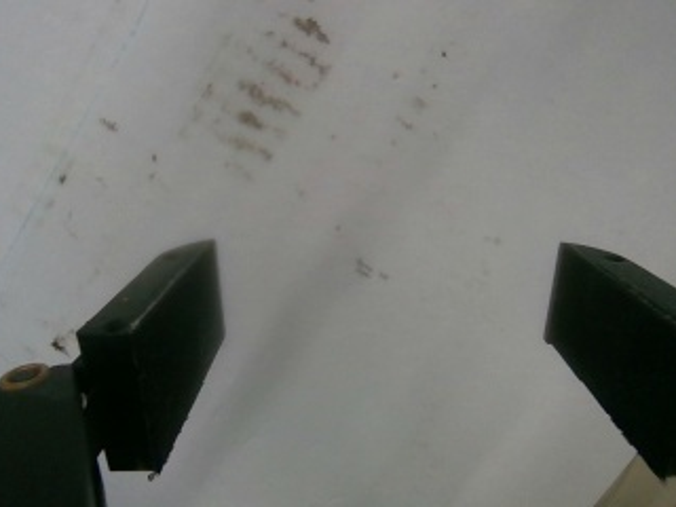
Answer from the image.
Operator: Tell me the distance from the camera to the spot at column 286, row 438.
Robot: 21.7 cm
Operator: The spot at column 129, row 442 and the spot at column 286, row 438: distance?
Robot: 15.6 cm
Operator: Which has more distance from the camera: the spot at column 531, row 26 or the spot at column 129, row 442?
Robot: The spot at column 531, row 26
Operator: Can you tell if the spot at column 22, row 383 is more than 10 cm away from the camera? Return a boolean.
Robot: False
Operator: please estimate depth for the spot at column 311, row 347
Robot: 21.0 cm
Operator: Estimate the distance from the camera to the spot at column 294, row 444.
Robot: 21.8 cm
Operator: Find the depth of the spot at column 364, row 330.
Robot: 20.9 cm
